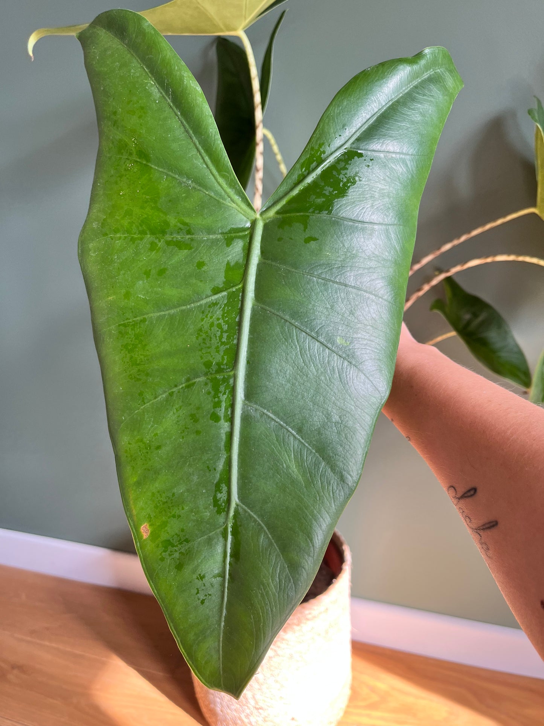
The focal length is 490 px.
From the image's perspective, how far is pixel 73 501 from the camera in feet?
4.26

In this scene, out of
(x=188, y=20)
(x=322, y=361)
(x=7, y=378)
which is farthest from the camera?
(x=7, y=378)

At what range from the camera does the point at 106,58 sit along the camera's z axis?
0.45m

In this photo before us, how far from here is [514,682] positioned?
1.06m

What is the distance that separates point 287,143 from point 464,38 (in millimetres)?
336

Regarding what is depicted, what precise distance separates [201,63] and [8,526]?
4.26 ft

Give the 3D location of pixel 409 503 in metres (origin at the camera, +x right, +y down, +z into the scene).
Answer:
(0.30, 0.31, 1.07)

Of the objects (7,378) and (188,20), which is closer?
(188,20)

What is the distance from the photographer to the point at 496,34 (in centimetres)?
79

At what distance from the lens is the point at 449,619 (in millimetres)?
1114

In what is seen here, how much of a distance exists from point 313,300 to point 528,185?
0.65m

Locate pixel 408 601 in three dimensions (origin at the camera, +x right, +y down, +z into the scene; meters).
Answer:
(0.32, 0.56, 1.15)

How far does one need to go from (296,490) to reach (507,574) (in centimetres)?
19

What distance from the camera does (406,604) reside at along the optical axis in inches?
45.3

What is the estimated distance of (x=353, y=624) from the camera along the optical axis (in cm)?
117

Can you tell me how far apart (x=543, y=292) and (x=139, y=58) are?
30.8 inches

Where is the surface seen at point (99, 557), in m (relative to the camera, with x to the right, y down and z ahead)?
(-0.47, 0.53, 1.32)

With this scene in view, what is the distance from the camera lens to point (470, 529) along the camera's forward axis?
46cm

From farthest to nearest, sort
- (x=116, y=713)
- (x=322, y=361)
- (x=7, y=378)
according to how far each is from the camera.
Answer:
(x=7, y=378), (x=116, y=713), (x=322, y=361)

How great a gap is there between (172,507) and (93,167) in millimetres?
840

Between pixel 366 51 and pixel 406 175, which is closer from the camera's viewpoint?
pixel 406 175

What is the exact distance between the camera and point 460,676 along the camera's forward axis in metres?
1.08

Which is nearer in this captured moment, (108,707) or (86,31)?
(86,31)
